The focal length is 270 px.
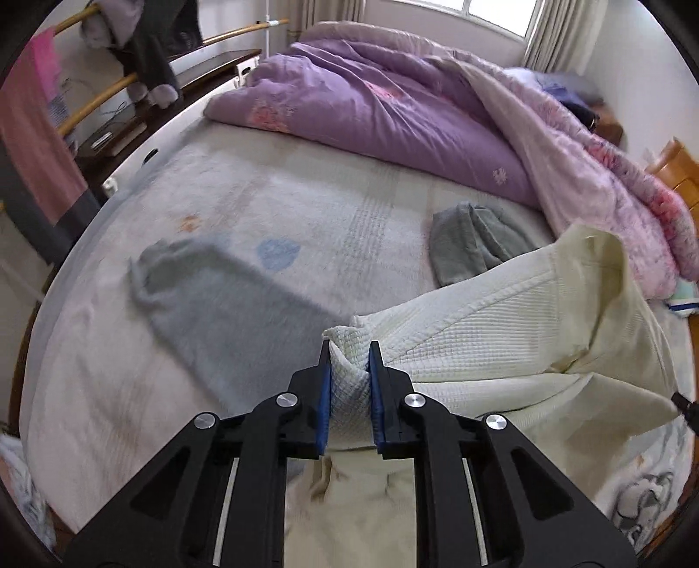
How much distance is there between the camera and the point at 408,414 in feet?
0.23

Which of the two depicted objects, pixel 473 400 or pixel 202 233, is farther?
pixel 202 233

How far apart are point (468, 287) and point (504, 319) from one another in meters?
0.03

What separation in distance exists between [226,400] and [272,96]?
1.955 ft

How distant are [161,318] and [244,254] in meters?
0.15

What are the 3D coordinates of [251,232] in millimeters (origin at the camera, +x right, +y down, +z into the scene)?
(-145, -73, 373)

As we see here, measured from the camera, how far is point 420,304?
0.16 metres

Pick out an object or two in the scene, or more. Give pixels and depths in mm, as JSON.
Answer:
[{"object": "pale grey cloth", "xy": [227, 297], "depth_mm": 314}, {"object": "bed", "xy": [332, 209], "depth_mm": 414}, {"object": "cream waffle-knit garment", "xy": [493, 336], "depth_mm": 144}, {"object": "purple quilt", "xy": [371, 100], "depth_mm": 482}, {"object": "folded grey garment", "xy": [467, 244], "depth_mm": 389}]

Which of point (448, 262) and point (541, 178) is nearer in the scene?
point (448, 262)

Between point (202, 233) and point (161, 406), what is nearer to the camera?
point (161, 406)

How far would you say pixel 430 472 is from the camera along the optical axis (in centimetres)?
4.8

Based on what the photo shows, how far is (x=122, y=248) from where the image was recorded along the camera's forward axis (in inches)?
12.89

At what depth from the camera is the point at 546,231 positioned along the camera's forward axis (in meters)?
0.46

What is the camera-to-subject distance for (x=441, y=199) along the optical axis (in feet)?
1.51

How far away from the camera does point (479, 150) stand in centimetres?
45.4

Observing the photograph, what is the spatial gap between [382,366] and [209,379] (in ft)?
0.83

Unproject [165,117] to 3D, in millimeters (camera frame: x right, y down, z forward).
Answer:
(-929, -832, 915)

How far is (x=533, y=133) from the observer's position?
418 millimetres
